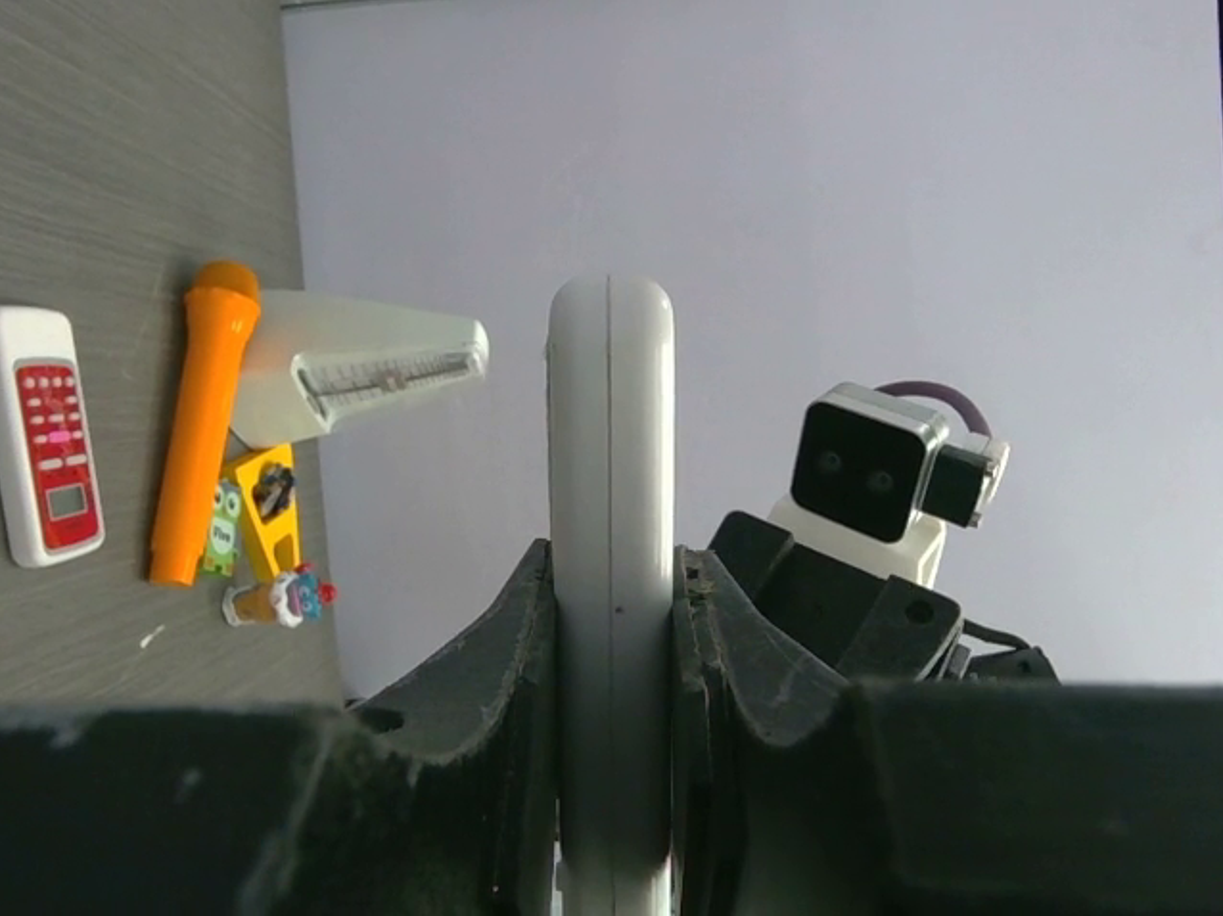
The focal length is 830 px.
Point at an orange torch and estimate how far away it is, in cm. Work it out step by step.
Pixel: (223, 297)
Endpoints: (183, 585), (228, 260)
Span in the image = √((228 − 183)² + (585 − 260)²) = 328 px
True span ≈ 23.3 cm
Distance = focal length × true span / span in the image = 830 × 23.3 / 328 = 59.0 cm
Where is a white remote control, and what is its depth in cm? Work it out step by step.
Pixel: (20, 332)
Endpoints: (17, 307), (62, 560)
Span in the image = √((62 − 17)² + (560 − 307)²) = 257 px
True span ≈ 13.2 cm
Distance = focal length × true span / span in the image = 830 × 13.2 / 257 = 42.6 cm
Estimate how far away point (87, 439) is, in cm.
45.9
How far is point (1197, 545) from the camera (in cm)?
83.7
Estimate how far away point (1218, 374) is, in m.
0.831
